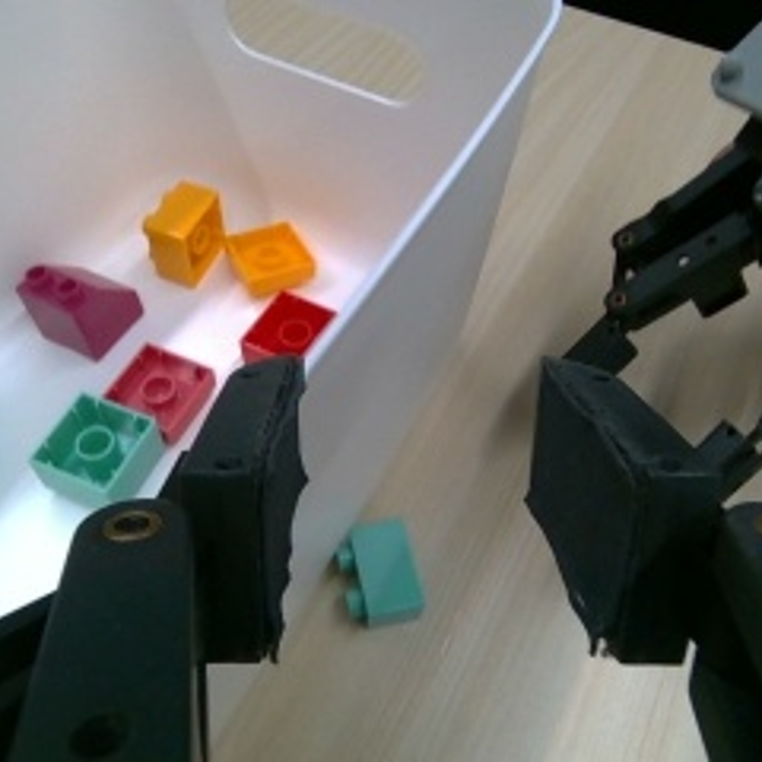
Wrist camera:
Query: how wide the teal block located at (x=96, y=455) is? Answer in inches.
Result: ~1.4 inches.
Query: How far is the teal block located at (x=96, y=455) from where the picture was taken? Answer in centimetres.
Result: ~24.7 centimetres.
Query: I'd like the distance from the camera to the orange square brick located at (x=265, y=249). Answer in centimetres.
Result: ~30.7 centimetres.
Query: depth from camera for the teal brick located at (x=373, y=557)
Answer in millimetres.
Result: ~231 millimetres.
